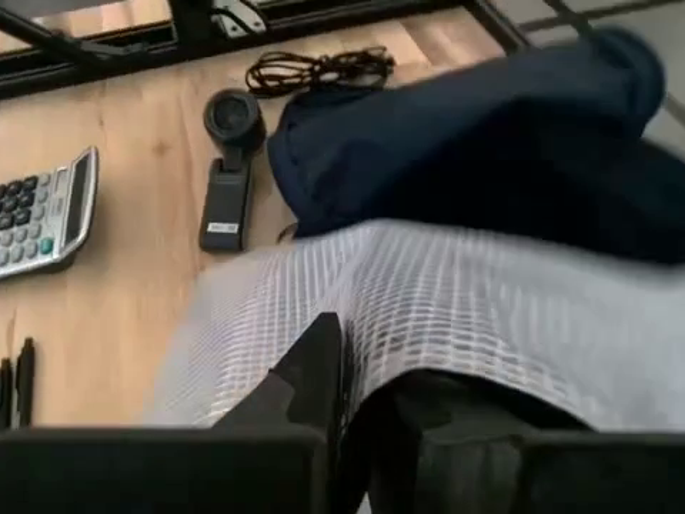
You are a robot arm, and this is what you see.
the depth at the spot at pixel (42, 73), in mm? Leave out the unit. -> 532
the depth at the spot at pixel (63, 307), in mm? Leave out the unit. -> 378
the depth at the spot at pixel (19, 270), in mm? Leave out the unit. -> 376
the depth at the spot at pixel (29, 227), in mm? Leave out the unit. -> 397
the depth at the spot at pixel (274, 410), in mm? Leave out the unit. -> 62
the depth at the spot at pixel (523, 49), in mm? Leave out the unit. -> 558
